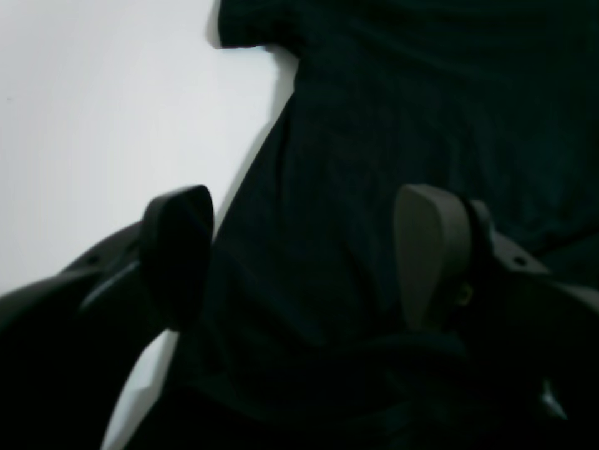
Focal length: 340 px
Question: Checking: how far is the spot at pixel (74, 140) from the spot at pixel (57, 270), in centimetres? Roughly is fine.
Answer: Measured point to point, the spot at pixel (74, 140) and the spot at pixel (57, 270) are 9 centimetres apart.

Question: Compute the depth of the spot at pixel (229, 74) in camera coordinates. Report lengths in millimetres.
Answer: In camera coordinates, the spot at pixel (229, 74) has a depth of 245 millimetres.

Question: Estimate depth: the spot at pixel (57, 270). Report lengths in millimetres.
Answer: The z-distance from the camera to the spot at pixel (57, 270) is 212 millimetres.

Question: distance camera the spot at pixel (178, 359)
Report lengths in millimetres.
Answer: The camera is separated from the spot at pixel (178, 359) by 200 millimetres.

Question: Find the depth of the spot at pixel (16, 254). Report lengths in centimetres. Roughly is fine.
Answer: The distance between the lens and the spot at pixel (16, 254) is 21 centimetres.

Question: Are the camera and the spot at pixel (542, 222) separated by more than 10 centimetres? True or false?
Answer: True

